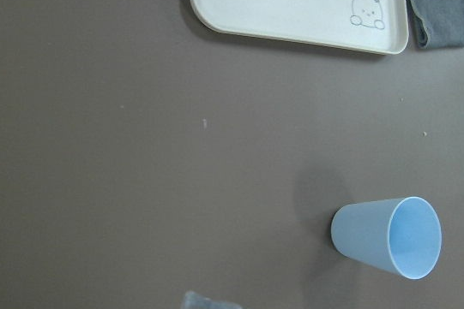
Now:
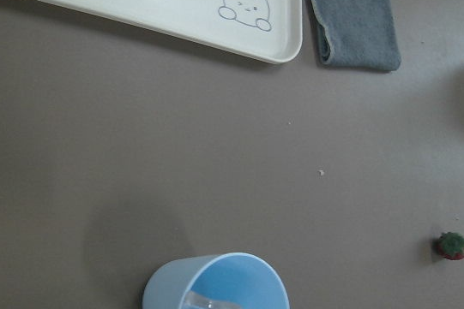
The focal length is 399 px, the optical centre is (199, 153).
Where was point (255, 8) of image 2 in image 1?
[373, 13]
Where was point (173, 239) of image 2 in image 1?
[341, 191]
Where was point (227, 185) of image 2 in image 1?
[368, 150]
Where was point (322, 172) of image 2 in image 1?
[425, 133]
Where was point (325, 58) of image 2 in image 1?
[422, 44]
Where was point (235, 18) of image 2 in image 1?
[361, 23]
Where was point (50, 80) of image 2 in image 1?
[261, 91]
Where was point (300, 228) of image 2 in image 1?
[414, 176]
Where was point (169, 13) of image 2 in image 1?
[321, 28]
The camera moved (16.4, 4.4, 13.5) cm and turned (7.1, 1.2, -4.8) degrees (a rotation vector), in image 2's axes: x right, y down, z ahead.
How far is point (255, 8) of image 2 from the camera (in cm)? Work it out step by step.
Same point in image 1: (373, 13)
Lens distortion: small
With the camera's turn undone = (373, 13) rotated by (-7.1, -1.2, 4.8) degrees = (366, 81)
Disparity in x = 366 - 255 = 111 px
Pixels from centre = 366 - 199 = 167 px
Depth = (focal length * move right - pixels from centre * move ahead) / disparity = (399 * 16.4 - 167 * 13.5) / 111 = (6543.6 - 2254.5) / 111 = 4289.1 / 111 = 38.6 cm
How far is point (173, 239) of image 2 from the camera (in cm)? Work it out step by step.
Same point in image 1: (341, 191)
Lens distortion: small
With the camera's turn undone = (341, 191) rotated by (-7.1, -1.2, 4.8) degrees = (329, 253)
Disparity in x = 329 - 173 = 156 px
Pixels from centre = 329 - 199 = 130 px
Depth = (focal length * move right - pixels from centre * move ahead) / disparity = (399 * 16.4 - 130 * 13.5) / 156 = (6543.6 - 1755) / 156 = 4788.6 / 156 = 30.7 cm
